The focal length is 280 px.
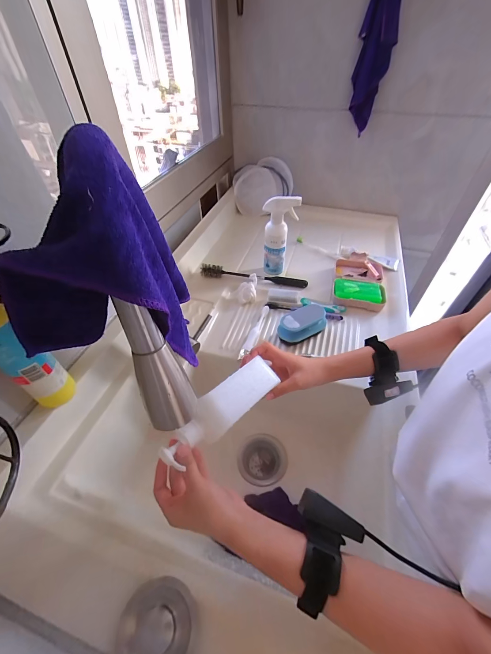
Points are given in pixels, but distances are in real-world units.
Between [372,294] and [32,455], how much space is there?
0.729 metres

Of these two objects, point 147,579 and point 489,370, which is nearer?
point 489,370

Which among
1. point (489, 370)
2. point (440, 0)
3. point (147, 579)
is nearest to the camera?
point (489, 370)

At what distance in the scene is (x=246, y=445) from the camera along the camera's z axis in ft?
2.074

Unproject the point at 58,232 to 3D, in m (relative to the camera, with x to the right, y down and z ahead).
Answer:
(-0.125, -0.063, 0.185)

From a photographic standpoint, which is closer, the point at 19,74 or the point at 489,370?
the point at 489,370

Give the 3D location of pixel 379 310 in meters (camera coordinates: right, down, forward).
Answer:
(0.317, -0.039, 0.658)

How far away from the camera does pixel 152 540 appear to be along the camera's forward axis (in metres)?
0.366

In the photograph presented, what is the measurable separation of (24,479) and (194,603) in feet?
0.973

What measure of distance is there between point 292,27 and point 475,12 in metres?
0.470

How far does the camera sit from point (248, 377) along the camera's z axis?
400 mm

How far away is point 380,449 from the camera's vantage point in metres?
0.470

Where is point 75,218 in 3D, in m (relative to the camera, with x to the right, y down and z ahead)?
(-0.111, -0.071, 0.181)

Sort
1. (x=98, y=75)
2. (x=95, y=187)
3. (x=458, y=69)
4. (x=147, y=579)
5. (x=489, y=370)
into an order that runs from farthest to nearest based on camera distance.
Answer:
(x=458, y=69), (x=98, y=75), (x=147, y=579), (x=489, y=370), (x=95, y=187)

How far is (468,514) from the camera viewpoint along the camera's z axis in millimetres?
225

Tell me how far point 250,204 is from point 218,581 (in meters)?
0.991

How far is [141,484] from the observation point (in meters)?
0.576

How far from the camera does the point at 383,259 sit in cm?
79.3

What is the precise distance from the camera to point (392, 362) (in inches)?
17.19

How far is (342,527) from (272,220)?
1.936 ft

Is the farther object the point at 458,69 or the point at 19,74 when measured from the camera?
the point at 458,69

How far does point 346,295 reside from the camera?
662 mm

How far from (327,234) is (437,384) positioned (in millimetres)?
701
